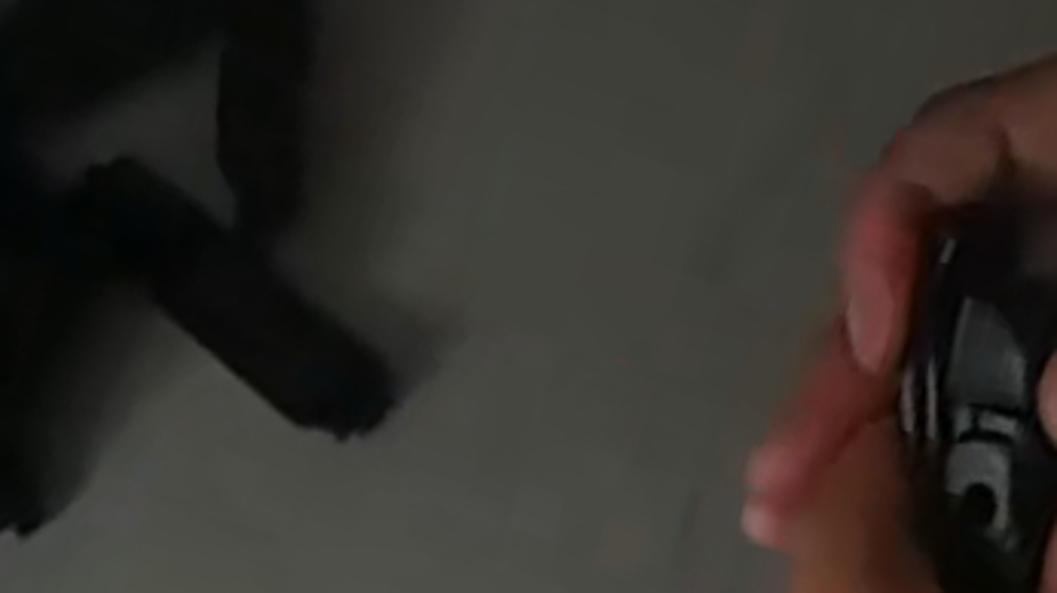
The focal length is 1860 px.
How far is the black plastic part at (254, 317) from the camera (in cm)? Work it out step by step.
Edge pixels: (85, 173), (381, 425)
True span ~ 7.4 cm
Span in pixels = sqrt((381 - 85)**2 + (425 - 173)**2) = 389 px
Distance = focal length * true span / span in pixels = 1860 * 7.4 / 389 = 35.4 cm
